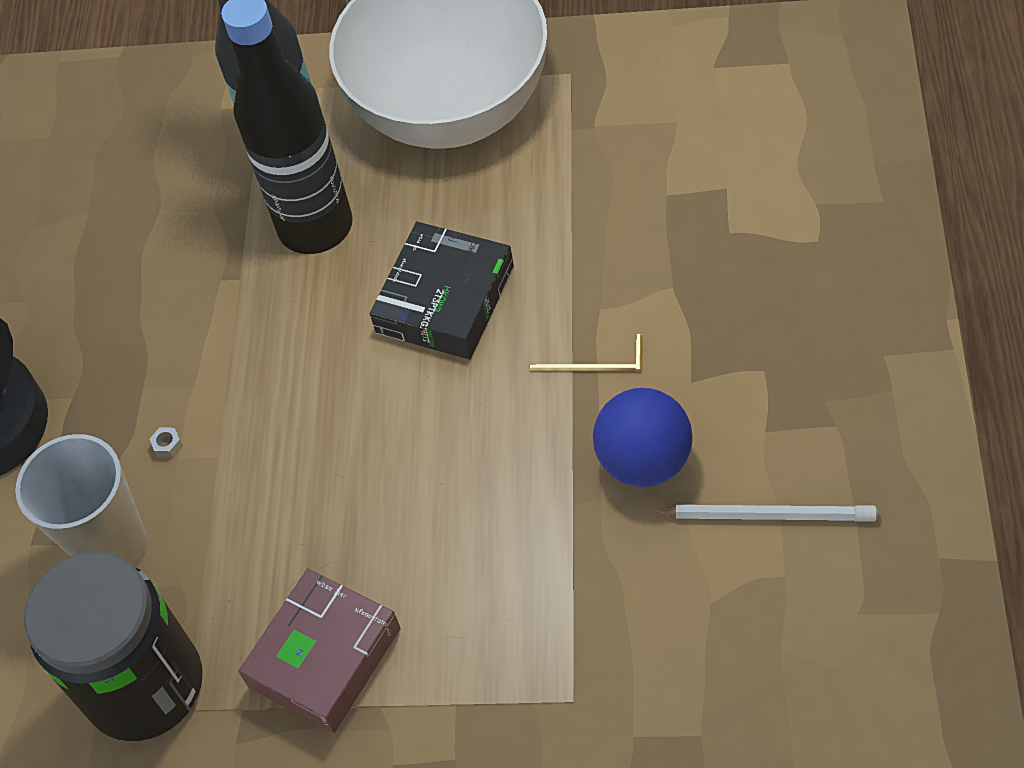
The ball at (642, 437) is how far from the camera? No need to be exact. Don't use digits.
Answer: Forty-three inches
The hex key at (598, 367) is how far from the camera? No need to be exact. Don't use digits.
Answer: Forty-seven inches
The spot at (227, 312) is how far from the camera? No need to be exact. Don't use digits.
Answer: Fifty inches
The box at (320, 650) is how far from the camera? No need to be exact. Don't use digits.
Answer: Forty-two inches
The jar at (113, 646) is how far from the camera? No need to be exact. Don't use digits.
Answer: Thirty-nine inches
The spot at (299, 285) is how far from the camera? No need to be exact. Don't use digits.
Answer: Fifty inches
I need to know: is the spot at (339, 631) over 24 inches from the camera? True or false?
Answer: True
